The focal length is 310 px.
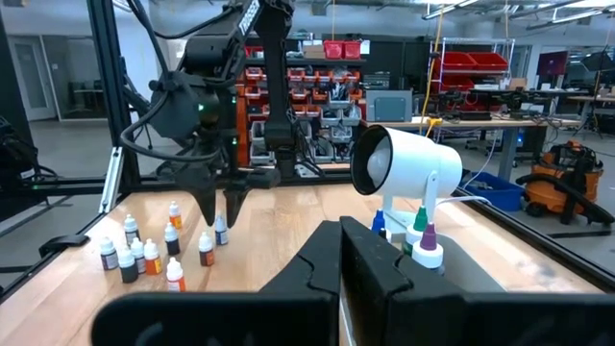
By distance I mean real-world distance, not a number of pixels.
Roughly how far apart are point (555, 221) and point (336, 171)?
8.445 ft

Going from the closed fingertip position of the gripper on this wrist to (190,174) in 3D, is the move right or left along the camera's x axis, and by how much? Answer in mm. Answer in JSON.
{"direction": "left", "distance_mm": 158}

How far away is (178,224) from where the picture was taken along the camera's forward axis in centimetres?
54.5

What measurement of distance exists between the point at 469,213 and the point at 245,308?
0.656 meters

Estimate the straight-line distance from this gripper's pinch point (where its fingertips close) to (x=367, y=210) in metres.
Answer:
0.524

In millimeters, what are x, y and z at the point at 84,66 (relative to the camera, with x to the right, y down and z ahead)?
(-3350, -1601, 4563)

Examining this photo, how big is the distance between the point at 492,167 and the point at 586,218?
38.21 inches

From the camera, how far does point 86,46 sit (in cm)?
451.3

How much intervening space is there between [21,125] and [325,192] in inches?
98.92

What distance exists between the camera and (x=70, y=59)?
14.777 ft

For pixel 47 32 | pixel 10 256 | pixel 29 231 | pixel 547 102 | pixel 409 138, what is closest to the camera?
pixel 409 138

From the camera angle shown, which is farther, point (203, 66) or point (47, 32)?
point (47, 32)

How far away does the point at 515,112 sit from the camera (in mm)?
3048

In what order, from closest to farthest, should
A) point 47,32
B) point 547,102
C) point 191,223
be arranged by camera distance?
point 191,223, point 547,102, point 47,32

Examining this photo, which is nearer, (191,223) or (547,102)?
(191,223)

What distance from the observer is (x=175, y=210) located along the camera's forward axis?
54.0cm

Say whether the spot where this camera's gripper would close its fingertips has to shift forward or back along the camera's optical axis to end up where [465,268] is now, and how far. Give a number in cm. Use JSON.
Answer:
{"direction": "forward", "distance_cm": 20.4}

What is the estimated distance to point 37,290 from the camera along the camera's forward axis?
15.09 inches

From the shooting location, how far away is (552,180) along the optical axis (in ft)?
7.895

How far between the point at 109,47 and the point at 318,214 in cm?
54.0

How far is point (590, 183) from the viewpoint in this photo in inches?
94.53

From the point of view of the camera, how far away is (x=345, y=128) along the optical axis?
2.345 m

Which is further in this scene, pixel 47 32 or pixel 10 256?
pixel 47 32

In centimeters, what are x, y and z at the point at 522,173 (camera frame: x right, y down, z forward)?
(223.5, -1.2, 323.6)

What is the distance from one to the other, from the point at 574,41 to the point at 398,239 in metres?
6.127

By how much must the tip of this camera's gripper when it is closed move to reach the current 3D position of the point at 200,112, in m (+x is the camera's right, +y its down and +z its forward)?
(-0.139, -0.091, 0.255)

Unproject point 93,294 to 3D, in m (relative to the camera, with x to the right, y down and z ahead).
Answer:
(-0.265, 0.147, 0.378)
